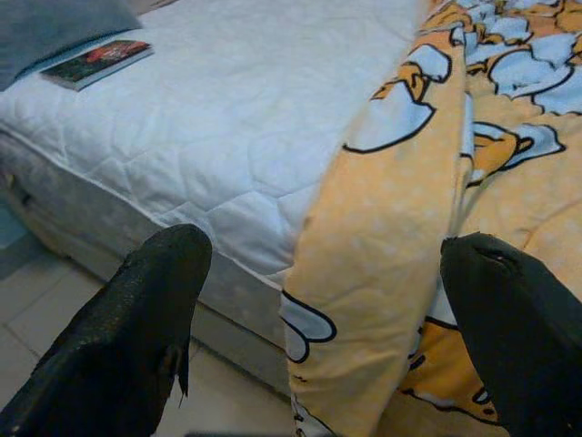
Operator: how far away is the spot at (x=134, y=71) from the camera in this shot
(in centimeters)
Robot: Roughly 73.4cm.
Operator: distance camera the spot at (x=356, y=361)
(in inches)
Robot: It's 15.1in away.
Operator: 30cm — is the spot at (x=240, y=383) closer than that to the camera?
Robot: no
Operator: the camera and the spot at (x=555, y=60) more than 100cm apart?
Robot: no
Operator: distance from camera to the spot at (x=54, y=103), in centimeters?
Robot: Somewhere near 68.6cm.
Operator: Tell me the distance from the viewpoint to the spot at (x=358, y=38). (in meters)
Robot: Depth: 0.719m.
